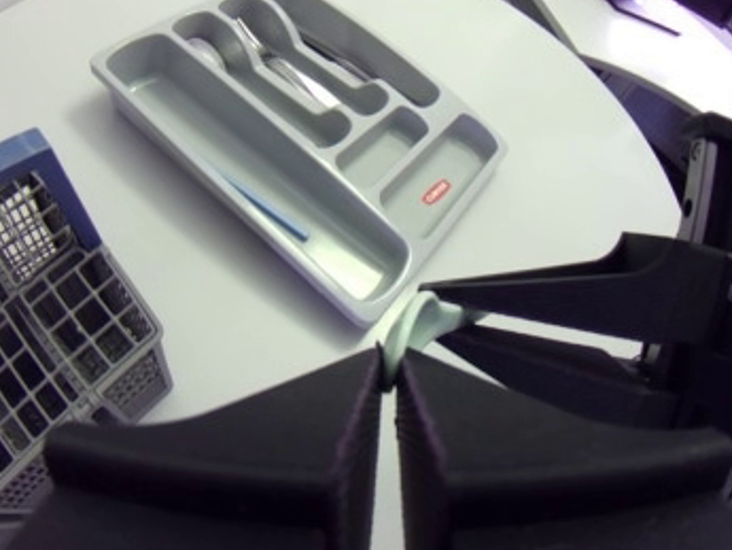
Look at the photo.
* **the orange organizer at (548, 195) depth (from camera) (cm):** Not found
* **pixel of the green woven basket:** Not found
* **drawer organizer pixel:** (183, 98)
